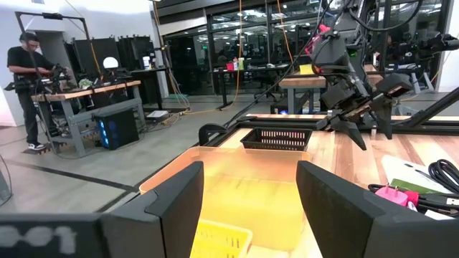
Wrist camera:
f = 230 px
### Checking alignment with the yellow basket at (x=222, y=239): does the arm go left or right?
The yellow basket at (x=222, y=239)? left.

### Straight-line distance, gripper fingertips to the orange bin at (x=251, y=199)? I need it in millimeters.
roughly 329 millimeters

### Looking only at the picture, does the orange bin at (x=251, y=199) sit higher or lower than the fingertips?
In the picture, the orange bin at (x=251, y=199) appears lower than the fingertips.

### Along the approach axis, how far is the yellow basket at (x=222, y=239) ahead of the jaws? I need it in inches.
Roughly 4.9 inches.

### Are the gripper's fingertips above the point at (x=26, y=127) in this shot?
No.

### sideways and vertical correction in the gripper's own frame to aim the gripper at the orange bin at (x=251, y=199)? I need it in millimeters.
Go 26 millimeters to the right and 204 millimeters down.

